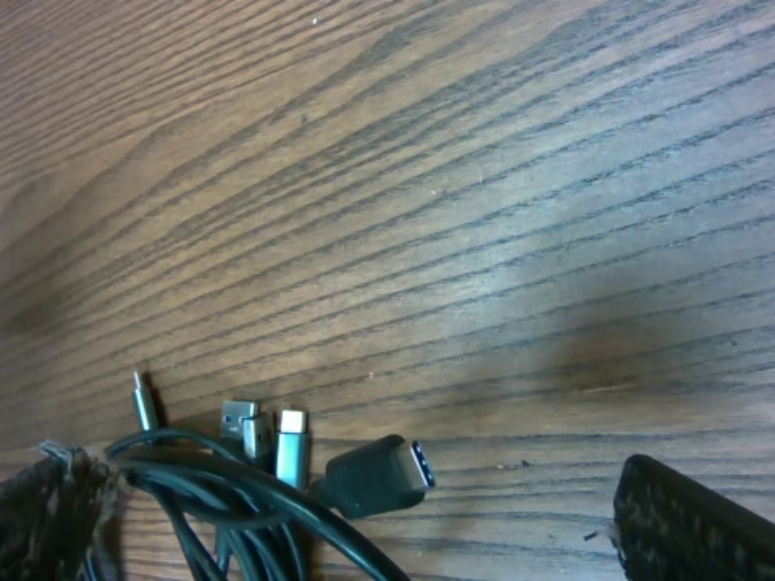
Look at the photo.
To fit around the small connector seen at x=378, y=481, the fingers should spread 1.2 cm.
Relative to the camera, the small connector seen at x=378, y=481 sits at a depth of 9.5 cm.
